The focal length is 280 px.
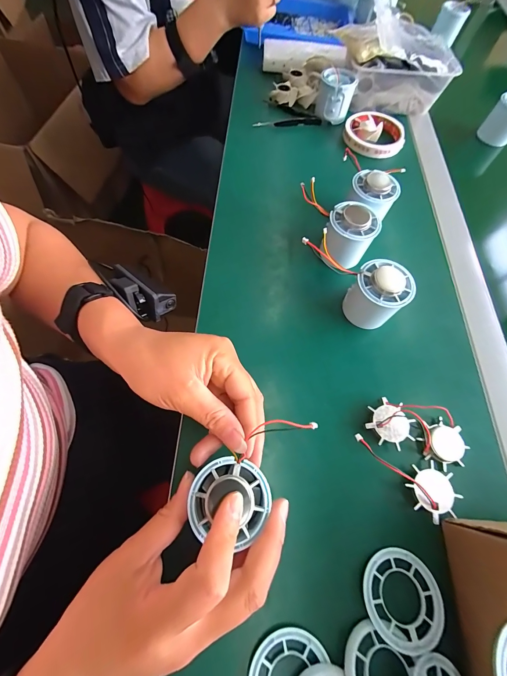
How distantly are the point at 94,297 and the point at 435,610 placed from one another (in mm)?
360

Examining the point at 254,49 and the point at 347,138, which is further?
the point at 254,49

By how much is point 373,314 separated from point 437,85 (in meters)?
0.432

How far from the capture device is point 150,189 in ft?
2.489

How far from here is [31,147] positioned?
809 mm

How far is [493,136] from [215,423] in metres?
0.633

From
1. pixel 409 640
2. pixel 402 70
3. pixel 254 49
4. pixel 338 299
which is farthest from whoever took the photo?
pixel 254 49

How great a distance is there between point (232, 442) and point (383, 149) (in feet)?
1.529

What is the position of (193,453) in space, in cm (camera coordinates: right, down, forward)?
(-4.4, 8.6, 20.9)

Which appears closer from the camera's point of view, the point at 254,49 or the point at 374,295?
the point at 374,295

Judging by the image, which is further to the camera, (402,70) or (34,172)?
(34,172)

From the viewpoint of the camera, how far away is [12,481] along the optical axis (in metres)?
0.183

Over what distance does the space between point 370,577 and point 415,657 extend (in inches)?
1.83

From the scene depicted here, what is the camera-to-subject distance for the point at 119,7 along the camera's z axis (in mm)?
423

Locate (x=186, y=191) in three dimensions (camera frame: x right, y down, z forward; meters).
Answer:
(-0.174, -0.382, 0.732)

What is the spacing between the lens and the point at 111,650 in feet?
0.488

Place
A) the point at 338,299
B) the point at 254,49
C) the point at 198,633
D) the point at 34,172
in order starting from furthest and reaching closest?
the point at 34,172 → the point at 254,49 → the point at 338,299 → the point at 198,633

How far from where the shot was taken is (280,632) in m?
0.199

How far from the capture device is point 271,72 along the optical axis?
0.494m

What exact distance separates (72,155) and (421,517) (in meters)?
1.228

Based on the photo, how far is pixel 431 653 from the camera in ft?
0.632

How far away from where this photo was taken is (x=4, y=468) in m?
0.178

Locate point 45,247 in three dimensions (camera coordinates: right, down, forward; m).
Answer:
(-0.210, -0.091, 0.284)
